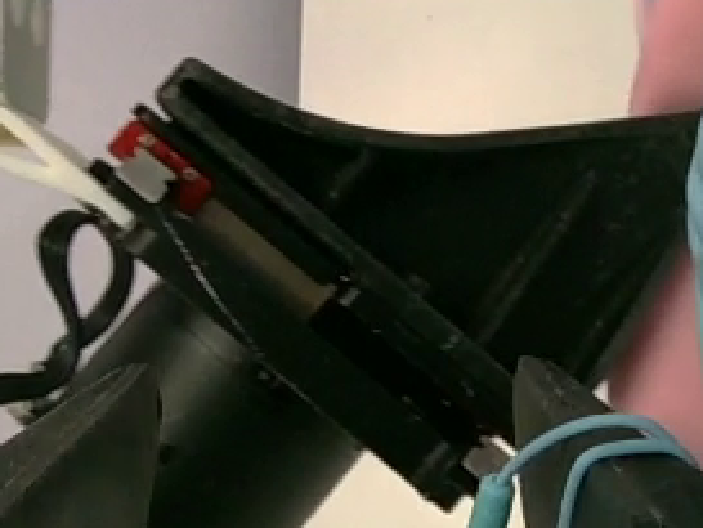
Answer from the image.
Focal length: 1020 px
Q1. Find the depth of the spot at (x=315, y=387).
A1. The spot at (x=315, y=387) sits about 179 mm away.

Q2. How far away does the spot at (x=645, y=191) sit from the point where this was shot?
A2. About 206 mm from the camera.

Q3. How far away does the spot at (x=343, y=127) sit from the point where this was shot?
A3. Close to 192 mm.

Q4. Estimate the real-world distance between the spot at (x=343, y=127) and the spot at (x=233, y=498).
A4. ~72 mm

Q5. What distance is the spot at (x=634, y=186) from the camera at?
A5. About 206 mm from the camera.

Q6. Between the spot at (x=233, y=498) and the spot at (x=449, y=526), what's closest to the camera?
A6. I'd say the spot at (x=233, y=498).

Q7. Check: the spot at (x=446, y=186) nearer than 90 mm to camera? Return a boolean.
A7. false

